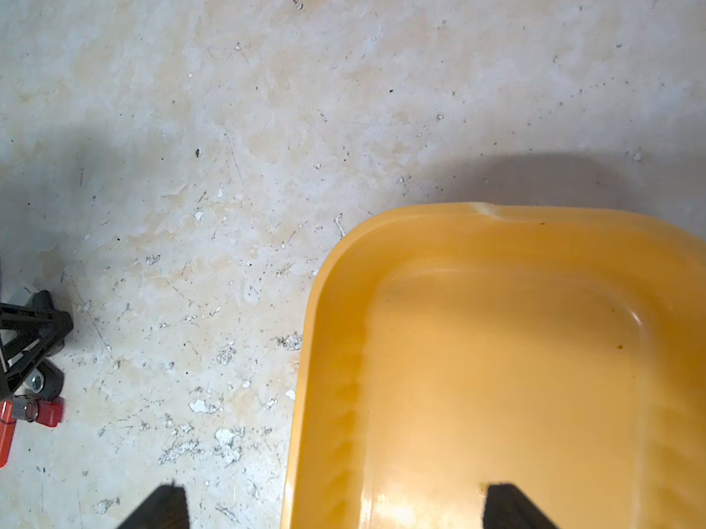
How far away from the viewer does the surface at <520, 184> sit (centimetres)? around 22.7 cm
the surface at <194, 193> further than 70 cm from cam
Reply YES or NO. NO
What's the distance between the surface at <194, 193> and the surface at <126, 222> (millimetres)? around 71 mm
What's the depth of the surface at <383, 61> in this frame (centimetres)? around 26.2 cm
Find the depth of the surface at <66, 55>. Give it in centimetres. around 36.7 cm
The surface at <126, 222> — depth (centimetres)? around 31.3 cm
